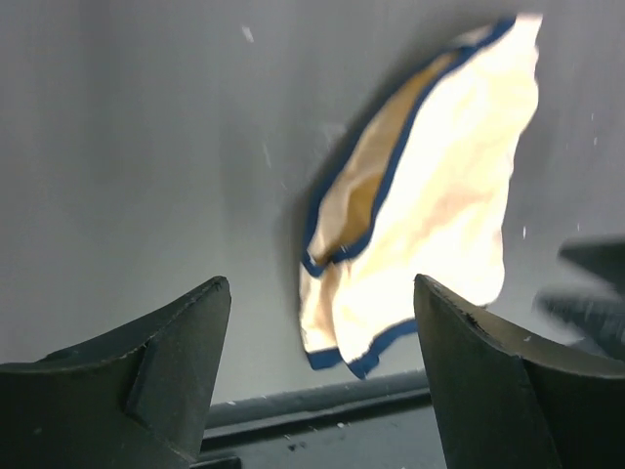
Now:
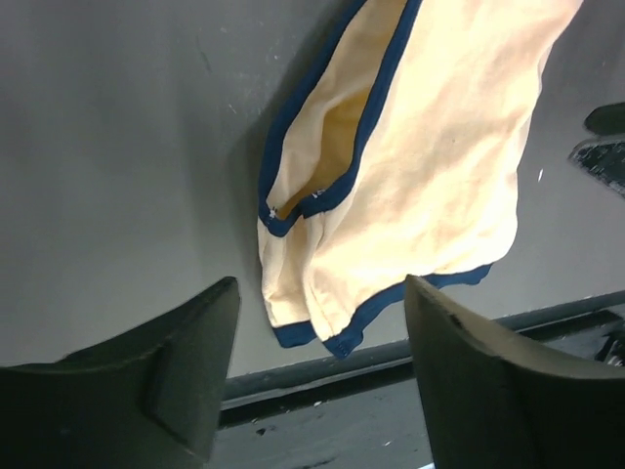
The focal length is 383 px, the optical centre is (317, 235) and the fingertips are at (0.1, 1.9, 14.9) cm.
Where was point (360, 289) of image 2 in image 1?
[377, 322]
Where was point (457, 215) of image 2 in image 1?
[454, 264]
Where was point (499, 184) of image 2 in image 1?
[487, 239]
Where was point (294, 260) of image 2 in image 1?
[325, 296]
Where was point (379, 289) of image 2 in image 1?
[392, 322]
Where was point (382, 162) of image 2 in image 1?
[392, 223]
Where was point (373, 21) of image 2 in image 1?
[383, 127]
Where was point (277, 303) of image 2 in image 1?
[311, 331]
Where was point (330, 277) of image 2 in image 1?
[354, 311]
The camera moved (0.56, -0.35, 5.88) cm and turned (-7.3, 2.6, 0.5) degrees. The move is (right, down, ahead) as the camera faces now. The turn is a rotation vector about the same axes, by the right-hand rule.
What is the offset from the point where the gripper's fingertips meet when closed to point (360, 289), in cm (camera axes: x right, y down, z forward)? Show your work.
In image 1: (377, 322)
Lens distortion: small
Without the rotation = (377, 322) rotated by (7.3, -2.6, -0.5) degrees = (359, 271)
Parallax in y = 271 - 289 = -18 px
Pixels from centre = 271 - 235 = 36 px
Depth = (focal length * move down - pixels from centre * move ahead) / parallax = (383 * (-0.35) - 36 * 5.88) / (-18) = (-134.05 - 211.68) / (-18) = -345.73 / (-18) = 19.2 cm
Right of the camera = (x - centre x) * depth / focal length = (360 - 317) * 19.2 / 383 = 2.2 cm
Down from the camera = (y - centre y) * depth / focal length = (289 - 235) * 19.2 / 383 = 2.7 cm
From the fingertips = (right, down, depth) - fingertips = (2.2, 2.7, 19.2) - (0.1, 1.9, 14.9) = (2.1, 0.8, 4.3) cm
Between the fingers? no
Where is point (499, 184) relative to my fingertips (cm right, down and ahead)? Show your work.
In image 1: (487, 239)
Lens distortion: small
Without the rotation = (487, 239) rotated by (7.3, -2.6, -0.5) degrees = (467, 189)
Parallax in x = 467 - 499 = -32 px
Pixels from centre = 467 - 317 = 150 px
Depth = (focal length * move right - pixels from centre * move ahead) / parallax = (383 * 0.56 - 150 * 5.88) / (-32) = (214.48 - 882) / (-32) = -667.52 / (-32) = 20.9 cm
Right of the camera = (x - centre x) * depth / focal length = (499 - 317) * 20.9 / 383 = 9.9 cm
Down from the camera = (y - centre y) * depth / focal length = (184 - 235) * 20.9 / 383 = -2.8 cm
From the fingertips = (right, down, depth) - fingertips = (9.9, -2.8, 20.9) - (0.1, 1.9, 14.9) = (9.8, -4.7, 6.0) cm
Between the fingers? no
